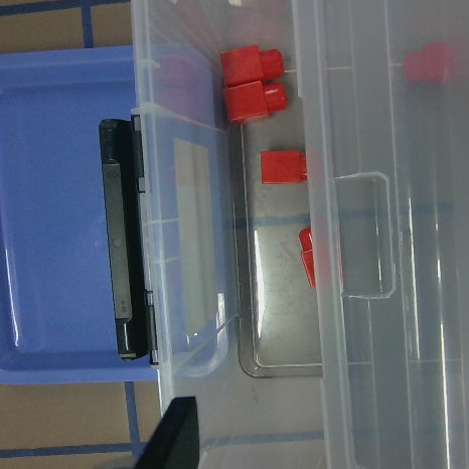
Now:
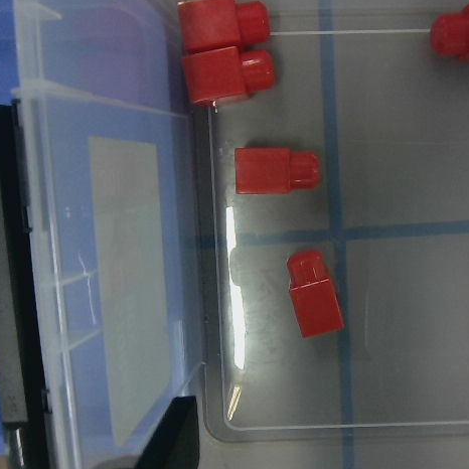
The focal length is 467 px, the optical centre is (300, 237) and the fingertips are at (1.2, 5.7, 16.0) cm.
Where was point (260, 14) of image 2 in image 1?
[277, 58]
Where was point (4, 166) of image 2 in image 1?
[123, 156]
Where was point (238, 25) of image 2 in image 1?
[261, 66]
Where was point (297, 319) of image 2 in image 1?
[307, 274]
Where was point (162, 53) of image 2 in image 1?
[210, 87]
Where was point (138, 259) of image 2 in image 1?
[198, 221]
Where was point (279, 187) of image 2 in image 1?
[293, 179]
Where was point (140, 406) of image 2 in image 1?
[200, 320]
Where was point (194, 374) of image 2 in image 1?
[232, 321]
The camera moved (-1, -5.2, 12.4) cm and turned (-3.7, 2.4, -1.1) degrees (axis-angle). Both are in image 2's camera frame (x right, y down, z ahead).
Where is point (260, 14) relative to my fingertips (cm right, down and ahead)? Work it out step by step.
In image 1: (277, 58)
Lens distortion: small
Corrected for the turn = (277, 58) rotated by (3.7, -2.4, 1.1) degrees = (260, 21)
Disparity in y = 21 − 14 = 7 px, too small to triangulate
Estimated depth ≈ 30.6 cm
Right of the camera = (x − centre x) × depth / focal length = (260 − 300) × 30.6 / 467 = -2.6 cm
Down from the camera = (y − centre y) × depth / focal length = (14 − 237) × 30.6 / 467 = -14.6 cm
Offset = (right, down, depth) − fingertips = (-2.6, -14.6, 30.6) − (1.2, 5.7, 16.0) = (-3.8, -20.3, 14.6) cm
Would the fingertips close on that exact spot? no
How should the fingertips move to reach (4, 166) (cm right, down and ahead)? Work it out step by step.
In image 1: (123, 156)
Lens distortion: small
Corrected for the turn = (123, 156) rotated by (3.7, -2.4, 1.1) degrees = (100, 119)
Disparity in x = 100 − 4 = 96 px
Pixels from centre = 100 − 300 = -200 px
Depth = (focal length × move right − pixels from centre × move ahead) / disparity = (467 × (-1) − (-200) × 12.4) / 96 = (-467 − (-2480)) / 96 = 2013 / 96 = 21.0 cm
Right of the camera = (x − centre x) × depth / focal length = (4 − 300) × 21.0 / 467 = -13.3 cm
Down from the camera = (y − centre y) × depth / focal length = (166 − 237) × 21.0 / 467 = -3.2 cm
Offset = (right, down, depth) − fingertips = (-13.3, -3.2, 21.0) − (1.2, 5.7, 16.0) = (-14.5, -8.9, 5.0) cm
Would the fingertips close on that exact spot? no
